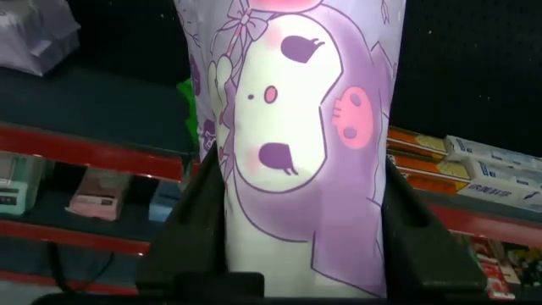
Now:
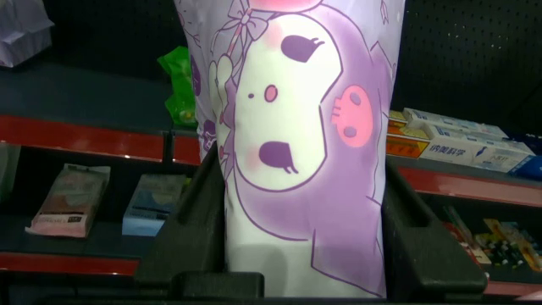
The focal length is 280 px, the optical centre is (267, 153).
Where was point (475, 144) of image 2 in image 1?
[525, 188]
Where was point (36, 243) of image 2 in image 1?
[74, 221]
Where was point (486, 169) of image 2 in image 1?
[533, 211]
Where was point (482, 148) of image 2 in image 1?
[533, 193]
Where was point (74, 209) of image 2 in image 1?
[107, 192]
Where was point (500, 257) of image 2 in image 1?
[532, 279]
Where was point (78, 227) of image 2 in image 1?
[110, 210]
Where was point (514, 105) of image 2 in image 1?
out of view
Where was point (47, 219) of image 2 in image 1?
[83, 200]
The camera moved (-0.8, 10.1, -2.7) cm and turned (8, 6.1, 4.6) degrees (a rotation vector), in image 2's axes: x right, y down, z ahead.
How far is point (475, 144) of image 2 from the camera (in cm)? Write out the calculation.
Same point in image 1: (525, 188)
Lens distortion: small
Corrected for the turn = (525, 188) rotated by (-8, -6.1, -4.6) degrees = (483, 205)
Parallax in y = 205 - 144 = 61 px
Pixels from centre = 205 - 153 = 52 px
Depth = (focal length * move down - pixels from centre * move ahead) / parallax = (280 * 10.1 - 52 * (-2.7)) / 61 = (2828 - (-140.4)) / 61 = 2968.4 / 61 = 48.7 cm
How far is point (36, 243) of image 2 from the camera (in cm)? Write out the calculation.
Same point in image 1: (74, 221)
Lens distortion: small
Corrected for the turn = (74, 221) rotated by (-8, -6.1, -4.6) degrees = (23, 291)
Parallax in y = 291 - 243 = 48 px
Pixels from centre = 291 - 153 = 138 px
Depth = (focal length * move down - pixels from centre * move ahead) / parallax = (280 * 10.1 - 138 * (-2.7)) / 48 = (2828 - (-372.6)) / 48 = 3200.6 / 48 = 66.7 cm
